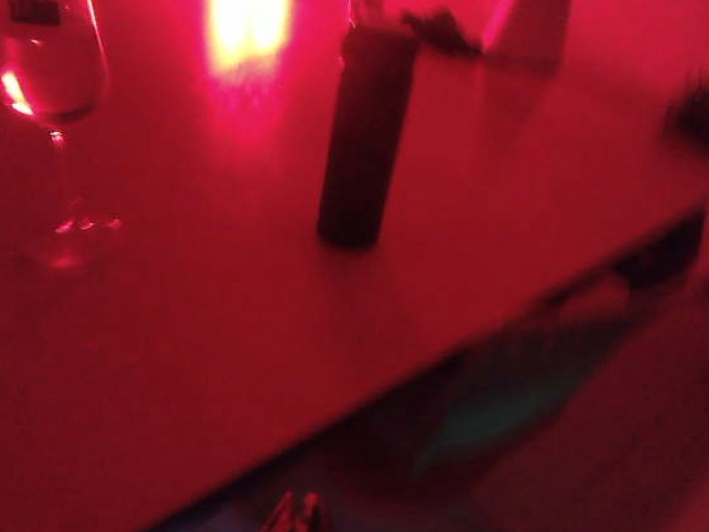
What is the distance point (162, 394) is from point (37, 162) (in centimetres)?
35.0

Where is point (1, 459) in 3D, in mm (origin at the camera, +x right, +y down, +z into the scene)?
(-217, 119, 357)

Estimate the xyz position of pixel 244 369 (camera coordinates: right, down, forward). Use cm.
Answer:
(-8.5, 8.0, 44.4)

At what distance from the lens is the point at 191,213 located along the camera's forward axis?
0.593 metres

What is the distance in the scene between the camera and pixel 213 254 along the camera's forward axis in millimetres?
548

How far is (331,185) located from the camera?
1.819 ft

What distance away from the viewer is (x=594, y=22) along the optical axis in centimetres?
116.2

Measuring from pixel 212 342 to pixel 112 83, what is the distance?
501mm

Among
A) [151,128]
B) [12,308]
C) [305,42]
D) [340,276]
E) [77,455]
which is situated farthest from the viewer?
[305,42]

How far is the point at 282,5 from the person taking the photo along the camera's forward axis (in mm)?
1191

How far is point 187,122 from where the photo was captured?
746 millimetres

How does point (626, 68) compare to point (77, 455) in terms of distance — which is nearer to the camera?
point (77, 455)

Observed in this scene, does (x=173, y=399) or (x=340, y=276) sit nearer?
(x=173, y=399)

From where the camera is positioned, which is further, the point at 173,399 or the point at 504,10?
the point at 504,10

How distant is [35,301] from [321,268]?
24.2 centimetres

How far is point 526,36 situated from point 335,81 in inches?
18.20

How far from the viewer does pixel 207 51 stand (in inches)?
37.05

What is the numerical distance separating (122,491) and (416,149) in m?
0.575

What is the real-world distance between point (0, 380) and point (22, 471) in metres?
0.079

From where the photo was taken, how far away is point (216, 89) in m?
0.837

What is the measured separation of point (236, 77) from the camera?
0.881m

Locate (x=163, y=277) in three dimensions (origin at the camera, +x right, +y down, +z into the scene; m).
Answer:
(-0.168, 0.010, 0.512)

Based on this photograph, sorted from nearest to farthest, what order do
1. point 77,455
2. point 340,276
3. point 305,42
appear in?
point 77,455 < point 340,276 < point 305,42
